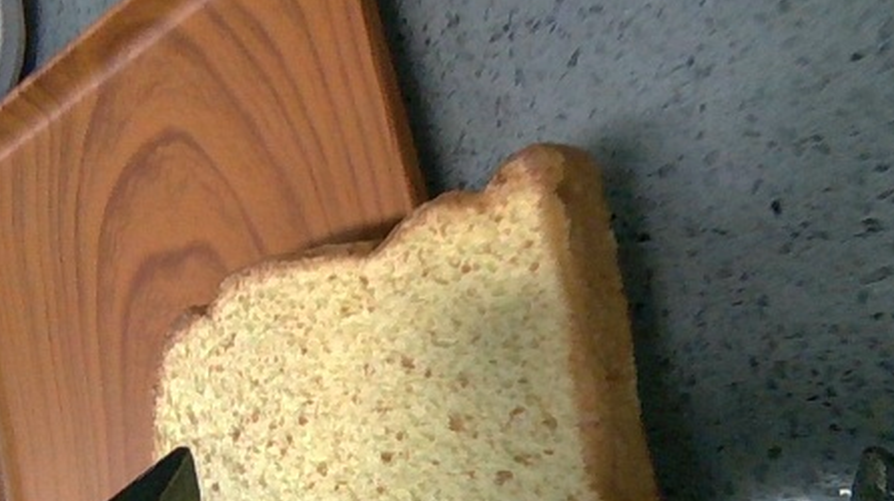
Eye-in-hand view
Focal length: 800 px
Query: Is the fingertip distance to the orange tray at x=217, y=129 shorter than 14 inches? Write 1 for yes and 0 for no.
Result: 1
